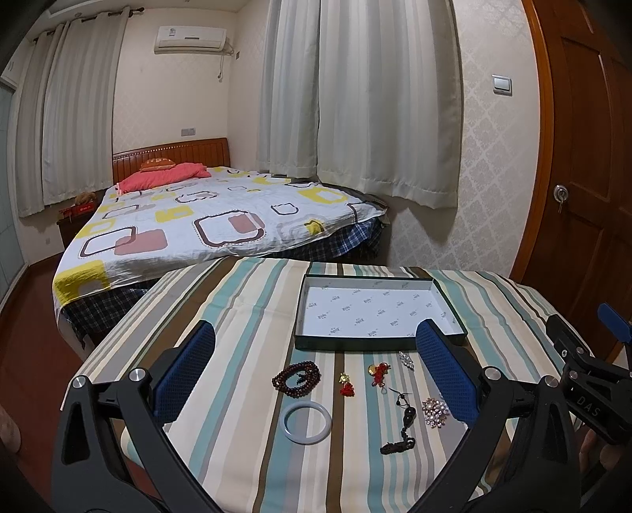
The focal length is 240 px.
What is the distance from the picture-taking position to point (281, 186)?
57.98 inches

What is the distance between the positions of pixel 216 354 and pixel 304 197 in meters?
0.958

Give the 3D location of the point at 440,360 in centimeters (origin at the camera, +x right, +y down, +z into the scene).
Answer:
(5.2, 4.4, 8.5)

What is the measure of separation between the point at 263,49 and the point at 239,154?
1.217 metres

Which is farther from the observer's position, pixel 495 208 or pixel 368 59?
pixel 368 59

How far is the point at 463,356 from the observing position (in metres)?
0.076

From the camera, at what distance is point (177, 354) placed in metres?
0.079

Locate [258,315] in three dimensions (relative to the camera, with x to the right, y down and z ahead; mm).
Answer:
(-119, 125, 484)

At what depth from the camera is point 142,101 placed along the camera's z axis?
5.531 feet

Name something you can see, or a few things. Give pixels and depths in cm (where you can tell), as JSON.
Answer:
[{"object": "pale bangle", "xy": [305, 422]}, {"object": "small red-gold charm", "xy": [346, 385], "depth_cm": 33.0}, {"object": "red knot charm", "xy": [378, 372], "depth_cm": 34.9}, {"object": "black cord pendant", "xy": [407, 422]}, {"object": "dark bead bracelet", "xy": [296, 376]}, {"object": "rhinestone brooch", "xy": [435, 410], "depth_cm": 27.9}]

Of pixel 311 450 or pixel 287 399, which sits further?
pixel 287 399

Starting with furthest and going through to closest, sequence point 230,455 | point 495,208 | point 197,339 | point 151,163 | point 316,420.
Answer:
point 151,163 → point 495,208 → point 316,420 → point 230,455 → point 197,339

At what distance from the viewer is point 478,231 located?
0.905 meters

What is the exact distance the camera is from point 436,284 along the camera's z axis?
0.553 metres

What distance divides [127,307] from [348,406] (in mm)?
678

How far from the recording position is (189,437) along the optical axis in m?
0.225

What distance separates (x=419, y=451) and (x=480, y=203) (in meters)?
0.988

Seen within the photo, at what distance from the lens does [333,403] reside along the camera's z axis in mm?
306
